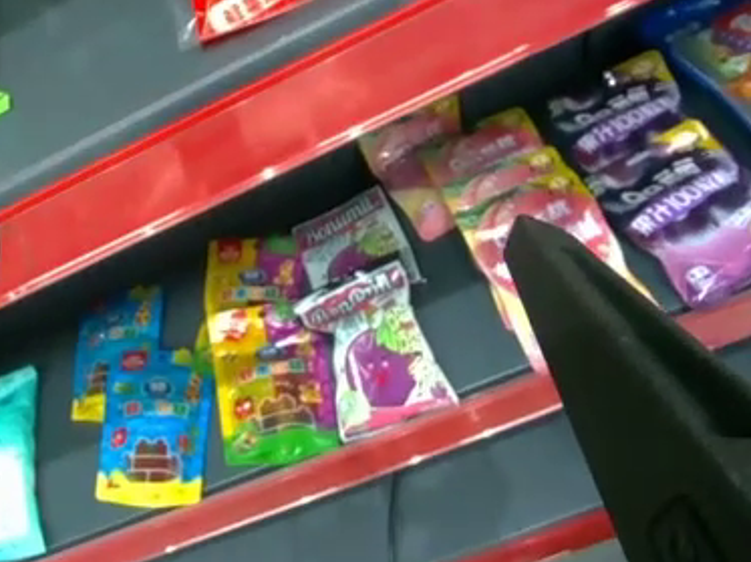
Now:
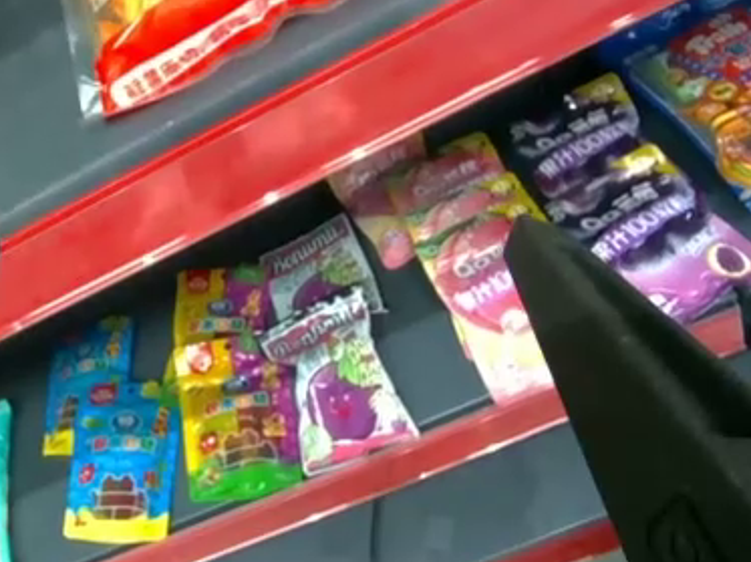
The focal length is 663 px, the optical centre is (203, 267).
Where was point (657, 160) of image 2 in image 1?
[700, 135]
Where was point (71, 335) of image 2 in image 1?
[98, 304]
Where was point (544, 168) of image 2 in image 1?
[583, 143]
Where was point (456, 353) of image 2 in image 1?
[495, 323]
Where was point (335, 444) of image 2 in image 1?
[373, 410]
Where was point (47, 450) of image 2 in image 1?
[75, 415]
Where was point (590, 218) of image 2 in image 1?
[631, 192]
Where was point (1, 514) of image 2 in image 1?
[28, 478]
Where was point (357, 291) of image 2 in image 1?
[395, 260]
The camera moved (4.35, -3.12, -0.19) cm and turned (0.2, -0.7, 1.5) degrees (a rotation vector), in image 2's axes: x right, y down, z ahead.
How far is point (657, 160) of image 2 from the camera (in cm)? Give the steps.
Same point in image 1: (700, 135)
Lens distortion: small
Corrected for the turn = (700, 135) rotated by (-0.2, 0.7, -1.5) degrees = (709, 123)
Disparity in x = 709 − 657 = 52 px
Pixels from centre = 709 − 203 = 506 px
Depth = (focal length × move right − pixels from centre × move ahead) / disparity = (663 × 4.35 − 506 × (-0.19)) / 52 = (2884.05 − (-96.14)) / 52 = 2980.19 / 52 = 57.3 cm
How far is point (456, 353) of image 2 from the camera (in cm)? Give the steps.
Same point in image 1: (495, 323)
Lens distortion: small
Corrected for the turn = (495, 323) rotated by (-0.2, 0.7, -1.5) degrees = (506, 318)
Disparity in x = 506 − 456 = 50 px
Pixels from centre = 506 − 203 = 303 px
Depth = (focal length × move right − pixels from centre × move ahead) / disparity = (663 × 4.35 − 303 × (-0.19)) / 50 = (2884.05 − (-57.57)) / 50 = 2941.62 / 50 = 58.8 cm
